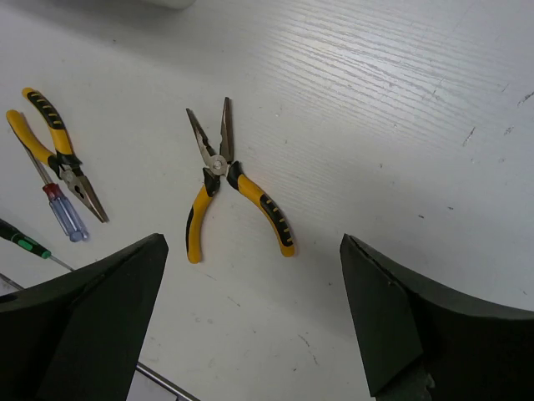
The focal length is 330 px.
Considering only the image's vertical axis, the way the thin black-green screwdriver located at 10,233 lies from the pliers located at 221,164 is down.
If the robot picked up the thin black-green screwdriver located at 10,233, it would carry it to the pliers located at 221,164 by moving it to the right in the frame.
